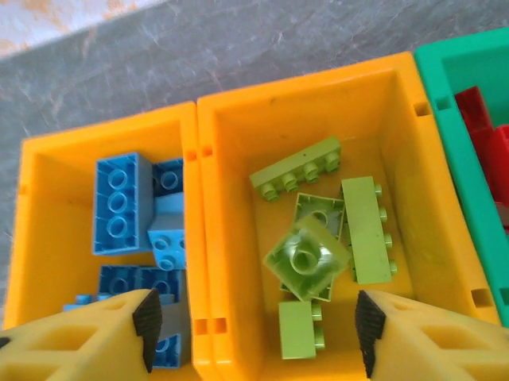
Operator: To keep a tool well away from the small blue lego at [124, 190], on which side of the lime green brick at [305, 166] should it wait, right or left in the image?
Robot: Right.
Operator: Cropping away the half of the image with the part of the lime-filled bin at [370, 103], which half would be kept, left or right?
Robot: Left.
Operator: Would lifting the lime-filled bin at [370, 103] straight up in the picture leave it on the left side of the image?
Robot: No.
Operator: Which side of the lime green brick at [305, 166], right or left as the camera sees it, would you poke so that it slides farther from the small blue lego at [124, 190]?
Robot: Left.
